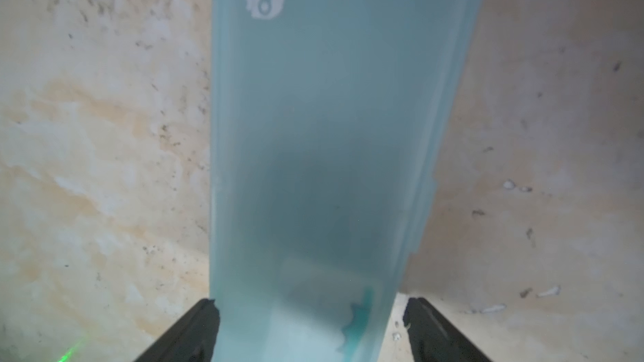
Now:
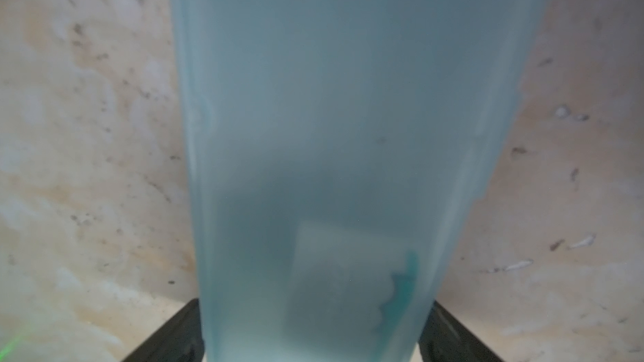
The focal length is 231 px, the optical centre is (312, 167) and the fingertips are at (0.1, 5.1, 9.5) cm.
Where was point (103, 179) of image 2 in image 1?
[168, 222]
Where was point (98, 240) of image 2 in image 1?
[158, 266]
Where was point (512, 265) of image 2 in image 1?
[488, 308]
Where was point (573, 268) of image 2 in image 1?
[544, 314]
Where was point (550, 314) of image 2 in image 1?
[532, 358]
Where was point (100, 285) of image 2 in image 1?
[155, 301]
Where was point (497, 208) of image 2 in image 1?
[467, 258]
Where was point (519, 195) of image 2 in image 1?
[485, 248]
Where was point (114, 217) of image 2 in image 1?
[172, 249]
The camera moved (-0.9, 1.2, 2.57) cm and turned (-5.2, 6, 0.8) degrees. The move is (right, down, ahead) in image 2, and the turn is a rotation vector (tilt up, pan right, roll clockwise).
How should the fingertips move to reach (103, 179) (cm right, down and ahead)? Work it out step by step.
Match in image 1: (168, 222)
Lens distortion: small
Corrected for the turn = (168, 222) rotated by (5.2, -6, -0.8) degrees = (136, 206)
Parallax in x = 136 - 103 = 33 px
Pixels from centre = 136 - 312 = -176 px
Depth = (focal length * move right - pixels from centre * move ahead) / parallax = (231 * (-0.9) - (-176) * 2.57) / 33 = (-207.9 - (-452.32)) / 33 = 244.42 / 33 = 7.4 cm
Right of the camera = (x - centre x) * depth / focal length = (103 - 312) * 7.4 / 231 = -6.7 cm
Down from the camera = (y - centre y) * depth / focal length = (179 - 167) * 7.4 / 231 = 0.4 cm
From the fingertips = (right, down, depth) - fingertips = (-6.7, 0.4, 7.4) - (0.1, 5.1, 9.5) = (-6.8, -4.7, -2.1) cm
Between the fingers? no
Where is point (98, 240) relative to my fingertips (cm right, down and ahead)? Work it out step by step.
Match in image 1: (158, 266)
Lens distortion: small
Corrected for the turn = (158, 266) rotated by (5.2, -6, -0.8) degrees = (128, 251)
Parallax in x = 128 - 98 = 30 px
Pixels from centre = 128 - 312 = -184 px
Depth = (focal length * move right - pixels from centre * move ahead) / parallax = (231 * (-0.9) - (-184) * 2.57) / 30 = (-207.9 - (-472.88)) / 30 = 264.98 / 30 = 8.8 cm
Right of the camera ≈ -8.2 cm
Down from the camera ≈ 2.6 cm
From the fingertips = (right, down, depth) - fingertips = (-8.2, 2.6, 8.8) - (0.1, 5.1, 9.5) = (-8.3, -2.5, -0.7) cm
Between the fingers? no
